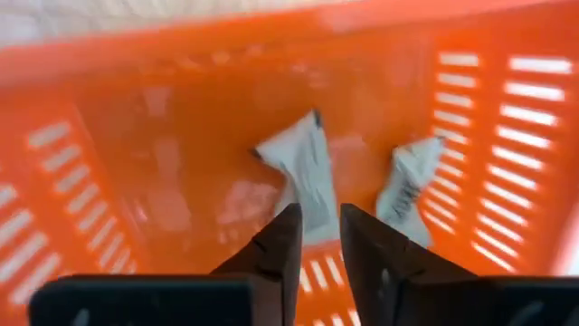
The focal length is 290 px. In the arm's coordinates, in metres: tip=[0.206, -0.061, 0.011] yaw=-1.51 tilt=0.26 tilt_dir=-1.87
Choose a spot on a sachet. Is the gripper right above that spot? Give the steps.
Sachet: at (303, 172)
Spot straight below the gripper: (311, 199)
Offset right in the picture: about -0.003 m
Offset up in the picture: about 0.011 m
Picture right, in the arm's axes = (cos(yaw), sin(yaw)) = (cos(-1.51), sin(-1.51)) = (0.061, -0.998)
Picture up, in the arm's axes = (-sin(yaw), cos(yaw)) = (0.998, 0.061)
Move = offset right * picture right + offset up * picture up = -0.003 * (0.061, -0.998) + 0.011 * (0.998, 0.061) = (0.011, 0.004) m
New position = tip + move = (0.206, -0.061) + (0.011, 0.004) = (0.217, -0.057) m
Length of the move = sqrt(0.011^2 + 0.004^2) = 0.012 m
Lined up (within 0.02 m)? 0.012 < 0.02, so yes
